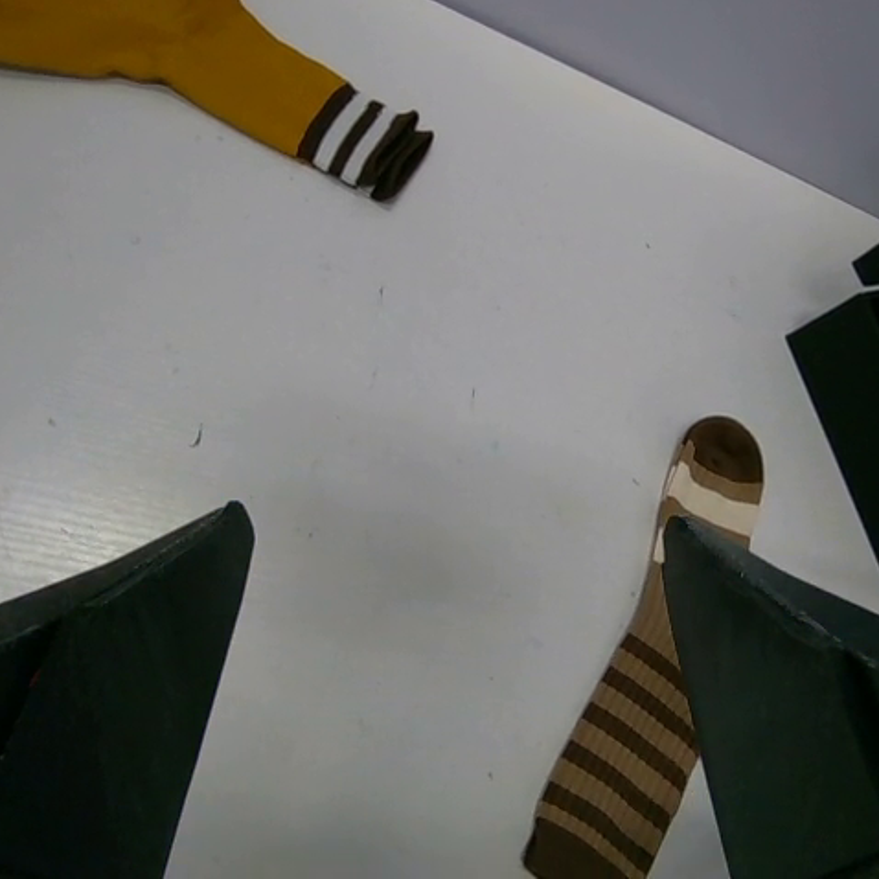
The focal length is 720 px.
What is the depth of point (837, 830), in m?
0.076
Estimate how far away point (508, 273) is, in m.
0.499
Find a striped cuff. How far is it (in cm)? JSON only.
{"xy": [365, 144], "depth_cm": 47.6}
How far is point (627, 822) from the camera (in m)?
0.410
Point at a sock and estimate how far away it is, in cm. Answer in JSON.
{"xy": [609, 800], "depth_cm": 40.8}
